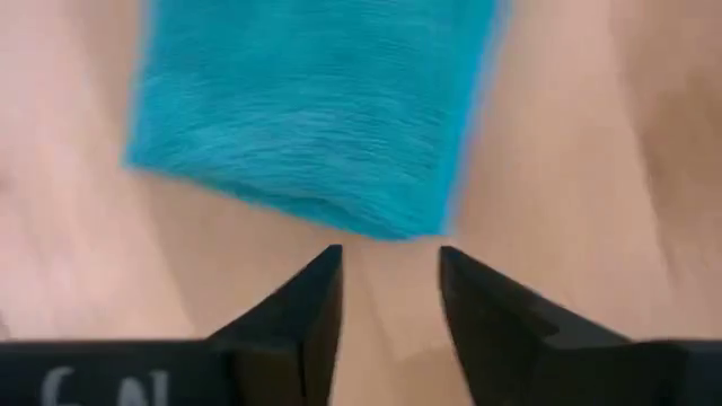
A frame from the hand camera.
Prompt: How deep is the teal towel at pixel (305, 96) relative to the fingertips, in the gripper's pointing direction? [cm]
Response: 6.9 cm.

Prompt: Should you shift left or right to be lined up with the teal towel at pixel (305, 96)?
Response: Left.

